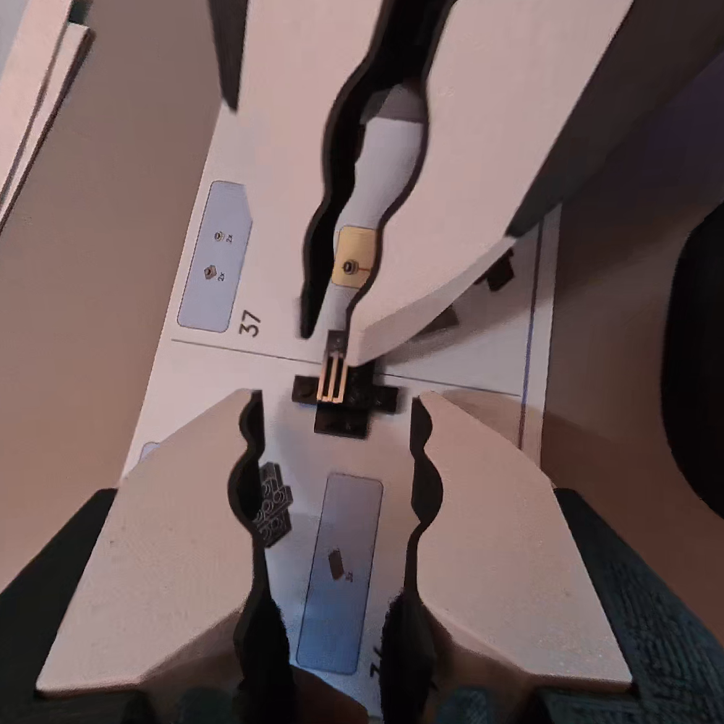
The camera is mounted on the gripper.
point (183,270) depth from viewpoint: 17.2 cm.
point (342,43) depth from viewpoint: 10.2 cm.
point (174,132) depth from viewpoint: 19.1 cm.
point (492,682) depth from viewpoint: 6.0 cm.
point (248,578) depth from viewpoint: 7.0 cm.
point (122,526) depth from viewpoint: 7.9 cm.
